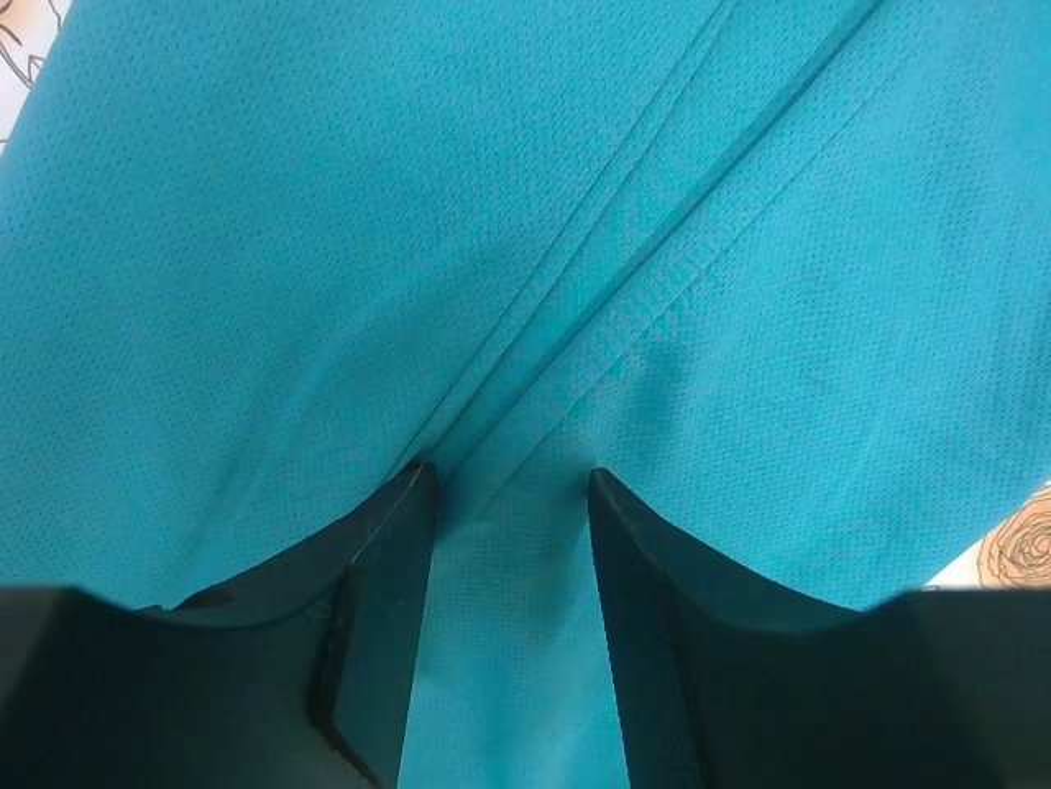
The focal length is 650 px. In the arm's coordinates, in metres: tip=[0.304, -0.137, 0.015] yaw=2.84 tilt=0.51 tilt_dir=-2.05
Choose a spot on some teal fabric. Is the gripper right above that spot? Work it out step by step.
Teal fabric: pixel (710, 250)
Where the gripper would land: (506, 478)
Error right in the image ≈ 0.042 m
Error up in the image ≈ 0.052 m
Image right, in the arm's axes = (cos(yaw), sin(yaw)) = (cos(2.84), sin(2.84)) = (-0.955, 0.297)
Image up, in the arm's axes = (-sin(yaw), cos(yaw)) = (-0.297, -0.955)
Move = error right × image right + error up × image up = 0.042 × (-0.955, 0.297) + 0.052 × (-0.297, -0.955) = (-0.056, -0.037) m
Target = tip + move = (0.304, -0.137) + (-0.056, -0.037) = (0.248, -0.174) m
Distance to move = √((-0.056)² + (-0.037)²) = 0.067 m
Lined up (within 0.02 m)? 0.067 ≥ 0.02, so no
